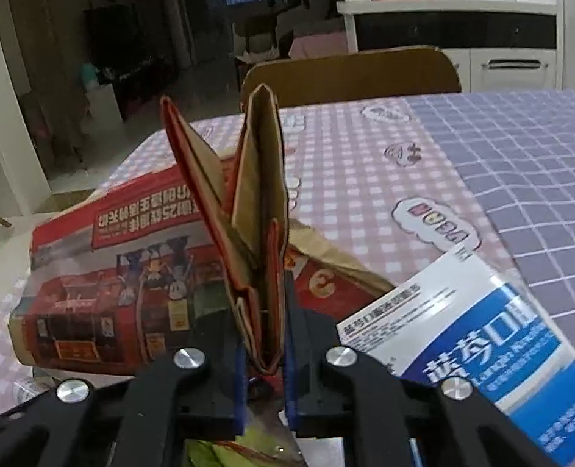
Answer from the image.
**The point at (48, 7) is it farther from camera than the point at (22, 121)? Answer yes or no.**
Yes

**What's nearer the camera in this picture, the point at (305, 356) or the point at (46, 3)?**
point at (305, 356)

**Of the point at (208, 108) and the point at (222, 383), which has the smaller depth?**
point at (222, 383)

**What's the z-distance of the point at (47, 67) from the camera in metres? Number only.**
2.58

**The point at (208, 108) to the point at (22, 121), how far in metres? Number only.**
1.85

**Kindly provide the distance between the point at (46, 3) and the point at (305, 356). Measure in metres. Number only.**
3.78

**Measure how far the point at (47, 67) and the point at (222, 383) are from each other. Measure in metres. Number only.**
3.57

